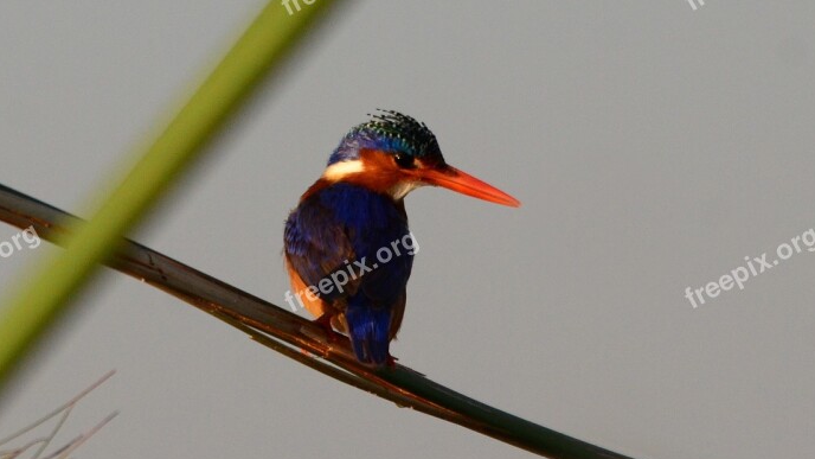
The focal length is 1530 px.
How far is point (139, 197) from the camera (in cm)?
19.8
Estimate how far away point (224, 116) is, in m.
0.198
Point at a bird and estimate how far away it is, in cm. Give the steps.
Position in the image: (367, 230)
Edges: (329, 332), (408, 116)
Apparent size = sqrt((408 - 329)^2 + (332 - 116)^2) = 230 px
Real size: about 7.3 cm
Distance from the camera = focal length * real size / apparent size = 1530 * 7.3 / 230 = 48.6 cm
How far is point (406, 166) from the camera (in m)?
0.533
